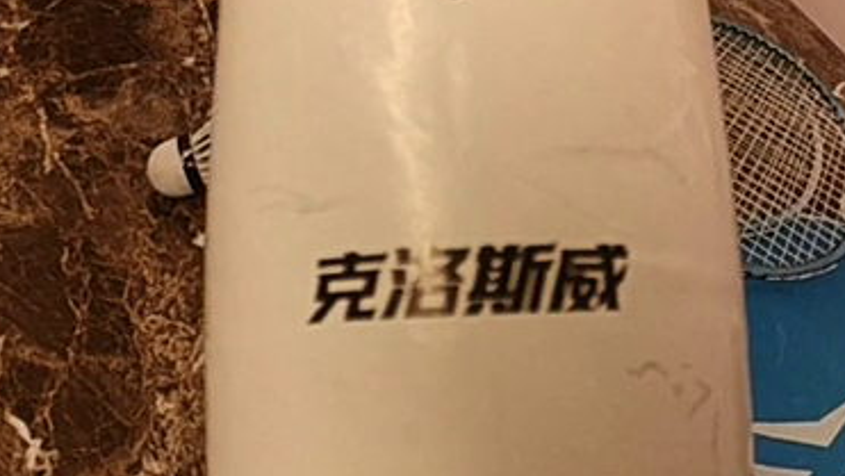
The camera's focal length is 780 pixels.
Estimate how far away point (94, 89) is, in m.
0.365
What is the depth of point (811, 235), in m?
0.403
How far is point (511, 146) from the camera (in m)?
0.063
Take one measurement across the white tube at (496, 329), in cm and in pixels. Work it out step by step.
Physical size ~ 5.2 cm
Edge pixels: (208, 329), (743, 329)
Size in the image = 743 - 208 = 535 px
